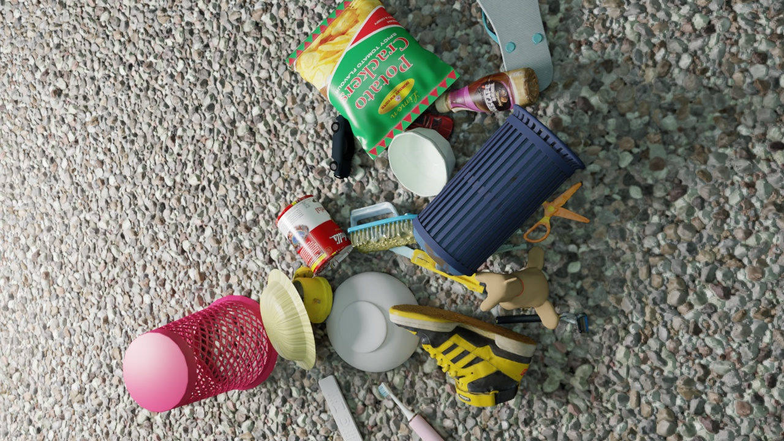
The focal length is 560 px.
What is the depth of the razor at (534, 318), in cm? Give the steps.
Edge pixels: (496, 323), (588, 323)
Real span across the line of sight: about 14.9 cm
Span in the image = 588 - 496 = 92 px
Depth = focal length * real span / span in the image = 560 * 14.9 / 92 = 90.7 cm
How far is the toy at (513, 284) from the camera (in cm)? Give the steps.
Edge pixels: (479, 307), (554, 307)
Real span across the line of sight: about 11.6 cm
Span in the image = 554 - 479 = 75 px
Depth = focal length * real span / span in the image = 560 * 11.6 / 75 = 86.6 cm
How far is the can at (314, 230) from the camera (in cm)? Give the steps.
Edge pixels: (289, 204), (336, 265)
Real span across the line of sight: about 13.5 cm
Span in the image = sqrt((336 - 289)^2 + (265 - 204)^2) = 77 px
Depth = focal length * real span / span in the image = 560 * 13.5 / 77 = 98.2 cm
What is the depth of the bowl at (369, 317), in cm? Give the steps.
Edge pixels: (371, 271), (371, 372)
Real span across the line of sight: about 17.3 cm
Span in the image = 372 - 271 = 101 px
Depth = focal length * real span / span in the image = 560 * 17.3 / 101 = 95.9 cm
